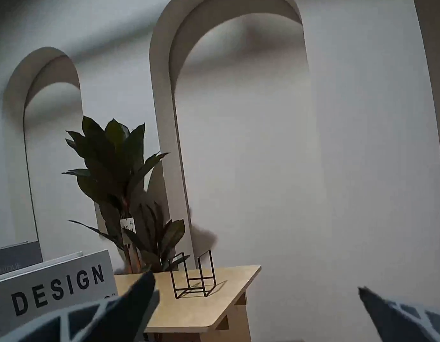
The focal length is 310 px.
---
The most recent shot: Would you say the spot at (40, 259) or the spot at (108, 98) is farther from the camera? The spot at (108, 98).
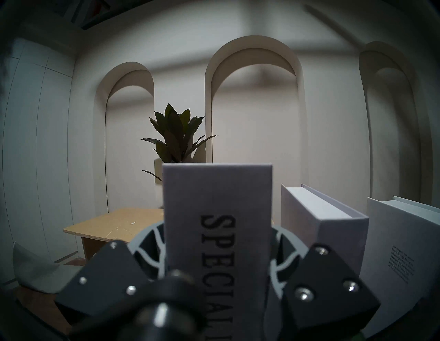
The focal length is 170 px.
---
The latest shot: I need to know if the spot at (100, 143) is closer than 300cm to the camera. Yes.
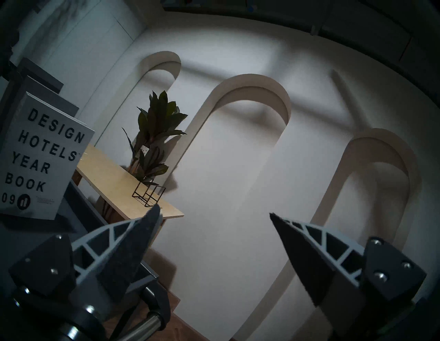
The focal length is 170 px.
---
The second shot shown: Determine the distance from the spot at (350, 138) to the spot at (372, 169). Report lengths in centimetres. 44cm.
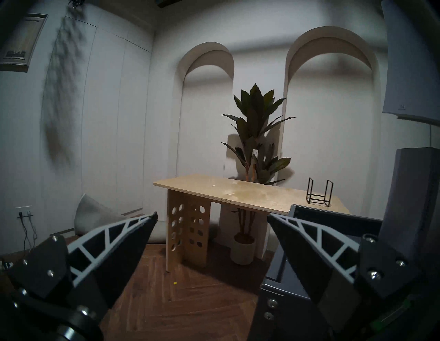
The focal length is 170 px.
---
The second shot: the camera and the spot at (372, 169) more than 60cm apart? Yes.
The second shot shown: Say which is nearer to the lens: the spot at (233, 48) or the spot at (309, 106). The spot at (309, 106).
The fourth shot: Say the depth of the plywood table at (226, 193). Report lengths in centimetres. 104cm.
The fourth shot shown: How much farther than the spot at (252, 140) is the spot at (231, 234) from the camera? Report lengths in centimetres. 39cm.
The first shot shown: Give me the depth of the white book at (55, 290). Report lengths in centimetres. 31cm.
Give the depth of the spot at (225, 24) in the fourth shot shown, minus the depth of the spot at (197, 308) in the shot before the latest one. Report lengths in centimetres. 40cm.
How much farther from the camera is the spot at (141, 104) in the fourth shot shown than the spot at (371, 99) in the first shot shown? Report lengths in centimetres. 80cm.
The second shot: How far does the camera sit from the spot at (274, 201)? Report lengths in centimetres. 146cm.
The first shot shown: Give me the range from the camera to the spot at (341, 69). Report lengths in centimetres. 131cm.
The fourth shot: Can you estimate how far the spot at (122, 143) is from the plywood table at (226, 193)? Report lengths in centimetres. 155cm.
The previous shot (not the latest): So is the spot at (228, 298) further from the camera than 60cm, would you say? Yes.
